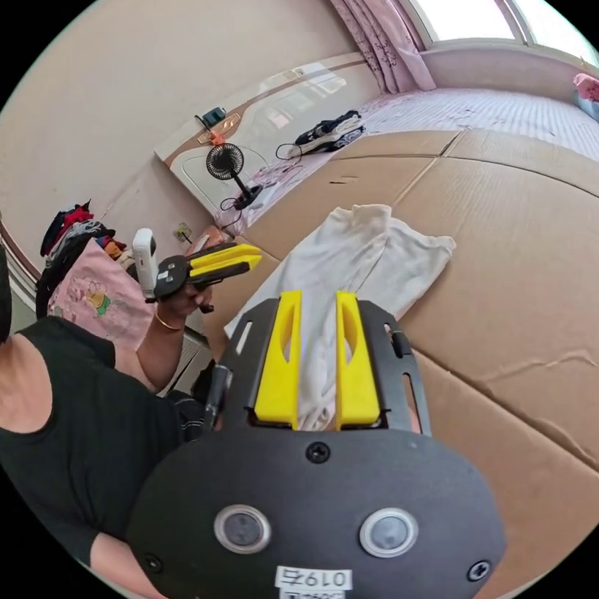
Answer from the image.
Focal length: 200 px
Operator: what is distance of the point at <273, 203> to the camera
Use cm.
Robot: approximately 105.8 cm
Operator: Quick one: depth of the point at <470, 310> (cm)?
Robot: approximately 26.4 cm
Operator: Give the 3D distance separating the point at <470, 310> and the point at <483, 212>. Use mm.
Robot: approximately 271 mm
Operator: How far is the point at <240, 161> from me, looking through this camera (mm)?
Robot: approximately 1204 mm
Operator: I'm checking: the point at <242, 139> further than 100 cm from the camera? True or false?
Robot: true
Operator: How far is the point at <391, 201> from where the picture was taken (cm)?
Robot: approximately 52.4 cm
